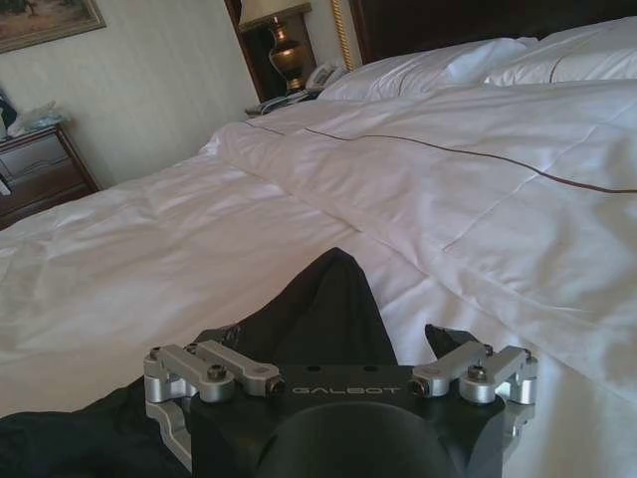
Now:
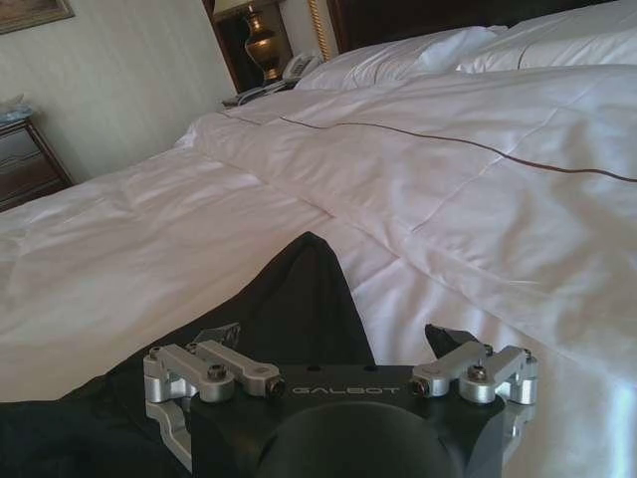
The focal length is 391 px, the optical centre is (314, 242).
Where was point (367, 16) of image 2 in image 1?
[392, 27]
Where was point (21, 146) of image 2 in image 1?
[51, 152]
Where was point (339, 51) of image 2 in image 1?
[363, 61]
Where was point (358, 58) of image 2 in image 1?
[383, 69]
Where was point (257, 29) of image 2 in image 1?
[281, 39]
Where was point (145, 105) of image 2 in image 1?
[170, 112]
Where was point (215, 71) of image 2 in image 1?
[239, 80]
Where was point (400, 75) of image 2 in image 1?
[426, 86]
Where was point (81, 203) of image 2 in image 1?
[106, 209]
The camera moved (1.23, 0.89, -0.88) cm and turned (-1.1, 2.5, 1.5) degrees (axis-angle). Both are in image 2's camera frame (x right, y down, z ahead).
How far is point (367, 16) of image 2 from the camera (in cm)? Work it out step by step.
In image 1: (392, 27)
Lens distortion: small
Corrected for the turn = (392, 27) rotated by (1.1, -2.5, -1.5) degrees = (369, 17)
Disparity in x = 369 - 367 = 2 px, too small to triangulate
Depth by eye ≈ 175.3 cm
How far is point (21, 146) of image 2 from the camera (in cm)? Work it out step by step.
In image 1: (51, 152)
Lens distortion: small
Corrected for the turn = (51, 152) rotated by (1.1, -2.5, -1.5) degrees = (22, 149)
Disparity in y = 149 - 146 = 3 px, too small to triangulate
Depth by eye ≈ 248.9 cm
